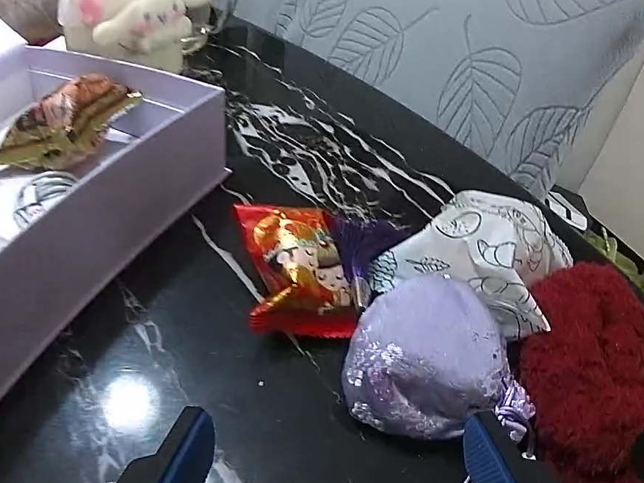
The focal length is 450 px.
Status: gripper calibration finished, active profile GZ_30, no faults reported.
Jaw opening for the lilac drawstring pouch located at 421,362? around 6.0 centimeters
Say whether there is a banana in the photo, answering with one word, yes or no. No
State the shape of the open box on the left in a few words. Rectangular
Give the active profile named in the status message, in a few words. GZ_30
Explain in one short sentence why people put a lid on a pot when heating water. A lid traps heat so the water boils faster.
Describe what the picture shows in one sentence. A shiny black marbled surface holds an open lilac box with a wrapped item inside, a red packet, a lilac pouch, a white printed bag and a fuzzy dark red item, with a leaf-patterned grey backdrop behind.
